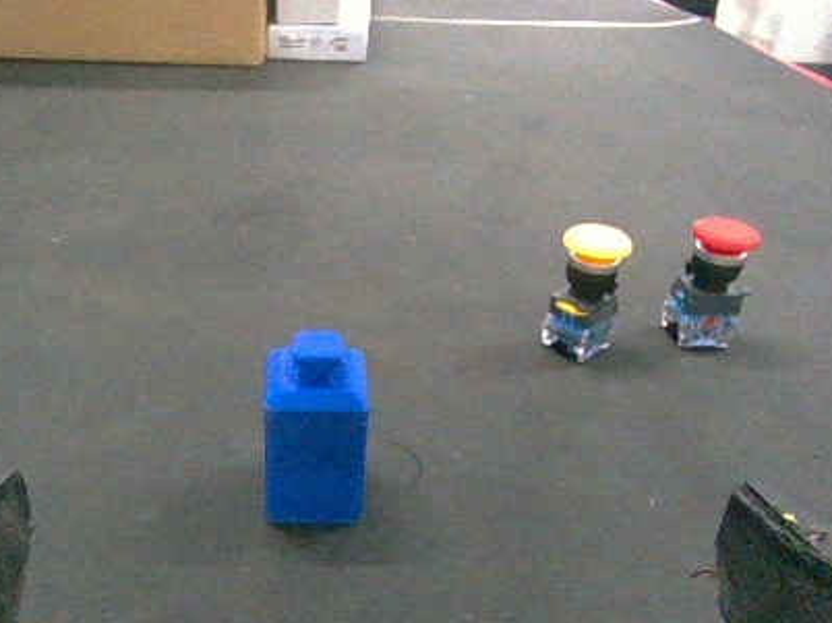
<question>I need to know whether the blue bin @ x=317, y=410 is less than 5 inches from the hand's fingertips.</question>
<answer>no</answer>
